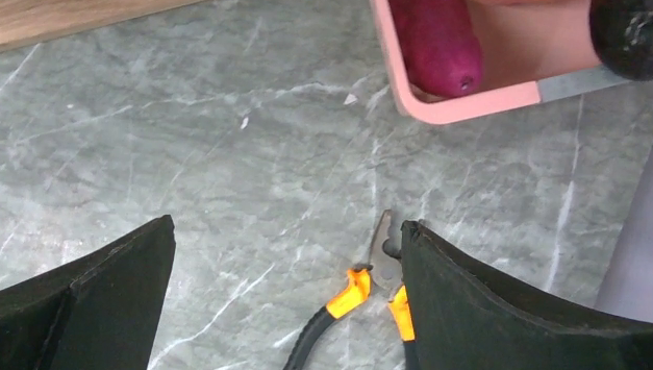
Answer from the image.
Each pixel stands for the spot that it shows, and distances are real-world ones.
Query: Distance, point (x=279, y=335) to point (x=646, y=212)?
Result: 260mm
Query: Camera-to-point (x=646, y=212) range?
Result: 310mm
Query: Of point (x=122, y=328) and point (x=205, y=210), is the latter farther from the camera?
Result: Yep
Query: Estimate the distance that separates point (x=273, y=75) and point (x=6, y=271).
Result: 244mm
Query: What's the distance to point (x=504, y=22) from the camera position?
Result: 298mm
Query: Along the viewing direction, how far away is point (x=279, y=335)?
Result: 314mm
